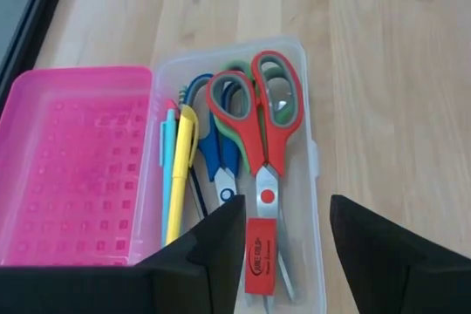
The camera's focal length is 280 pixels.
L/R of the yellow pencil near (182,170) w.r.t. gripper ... left
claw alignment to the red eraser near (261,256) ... 0.5 in to the left and 2.8 in down
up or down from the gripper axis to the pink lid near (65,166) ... down
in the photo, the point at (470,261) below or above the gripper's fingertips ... below
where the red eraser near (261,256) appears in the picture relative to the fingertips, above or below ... below
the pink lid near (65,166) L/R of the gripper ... left
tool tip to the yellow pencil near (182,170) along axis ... 4.4 in
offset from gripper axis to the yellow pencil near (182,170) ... 3.0 in to the left and 1.2 in down
